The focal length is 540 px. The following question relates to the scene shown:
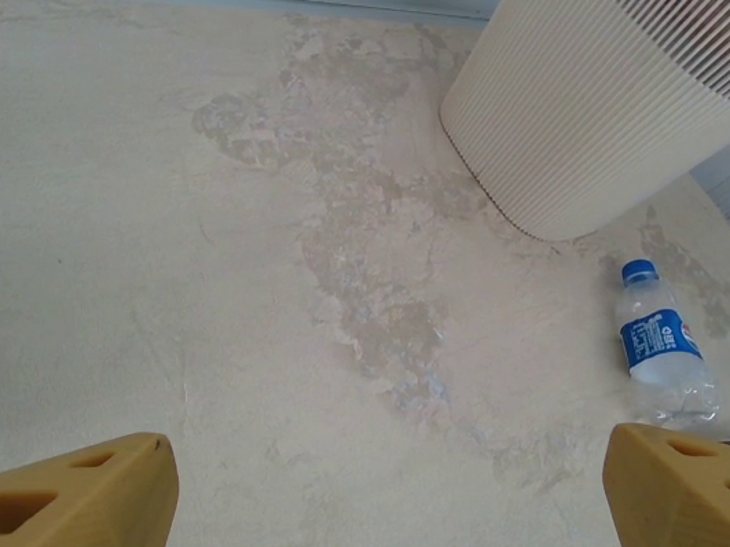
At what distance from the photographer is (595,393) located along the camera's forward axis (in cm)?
44.0

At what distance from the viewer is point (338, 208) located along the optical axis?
429 millimetres

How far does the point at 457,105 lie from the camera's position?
1.704 feet

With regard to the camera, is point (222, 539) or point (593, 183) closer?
point (222, 539)

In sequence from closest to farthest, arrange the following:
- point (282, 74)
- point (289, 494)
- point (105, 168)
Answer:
point (289, 494)
point (105, 168)
point (282, 74)

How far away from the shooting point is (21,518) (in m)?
0.06

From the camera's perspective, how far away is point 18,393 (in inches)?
10.88

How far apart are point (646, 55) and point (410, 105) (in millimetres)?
239

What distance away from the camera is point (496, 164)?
1.609 feet

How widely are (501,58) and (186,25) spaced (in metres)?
0.28

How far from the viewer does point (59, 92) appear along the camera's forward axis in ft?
1.24

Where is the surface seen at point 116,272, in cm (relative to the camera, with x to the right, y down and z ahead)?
(-15.1, -0.1, 32.9)

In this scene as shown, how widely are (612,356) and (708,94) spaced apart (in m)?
0.23

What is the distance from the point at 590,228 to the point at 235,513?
15.98 inches

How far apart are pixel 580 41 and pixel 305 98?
0.770 feet

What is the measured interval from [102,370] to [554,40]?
389 mm

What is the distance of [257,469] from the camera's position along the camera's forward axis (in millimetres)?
305

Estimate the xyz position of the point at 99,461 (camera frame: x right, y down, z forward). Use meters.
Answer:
(-0.040, 0.028, 0.082)

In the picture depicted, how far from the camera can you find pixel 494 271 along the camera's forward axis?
1.525ft

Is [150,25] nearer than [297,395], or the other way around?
[297,395]

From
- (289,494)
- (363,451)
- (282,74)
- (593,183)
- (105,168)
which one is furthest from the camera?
(282,74)

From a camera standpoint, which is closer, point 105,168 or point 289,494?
point 289,494

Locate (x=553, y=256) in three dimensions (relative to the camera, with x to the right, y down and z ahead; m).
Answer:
(0.181, -0.017, 0.510)
